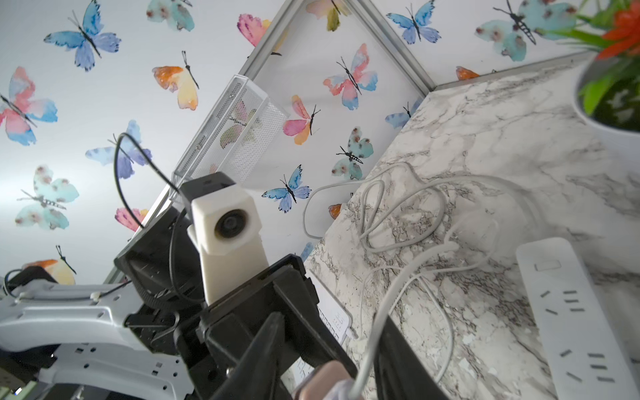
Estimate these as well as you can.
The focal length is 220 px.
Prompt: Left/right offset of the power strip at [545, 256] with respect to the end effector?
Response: 8 in right

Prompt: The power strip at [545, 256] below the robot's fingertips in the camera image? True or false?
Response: False

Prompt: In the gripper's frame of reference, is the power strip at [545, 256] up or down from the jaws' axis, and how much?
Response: 2 in down

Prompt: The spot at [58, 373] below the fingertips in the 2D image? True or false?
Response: True

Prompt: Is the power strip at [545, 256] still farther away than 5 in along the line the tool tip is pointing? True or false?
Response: False

